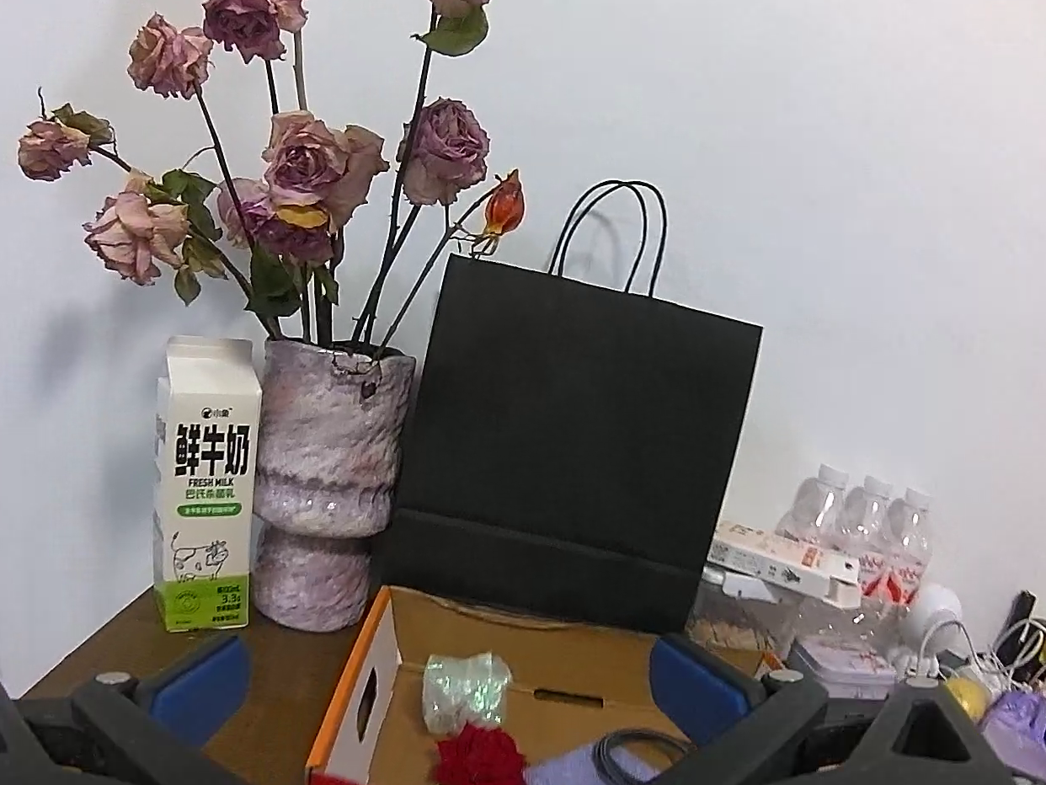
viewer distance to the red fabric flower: 36.1 cm
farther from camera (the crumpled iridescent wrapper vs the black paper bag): the black paper bag
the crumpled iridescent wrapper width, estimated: 5.6 cm
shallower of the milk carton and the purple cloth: the purple cloth
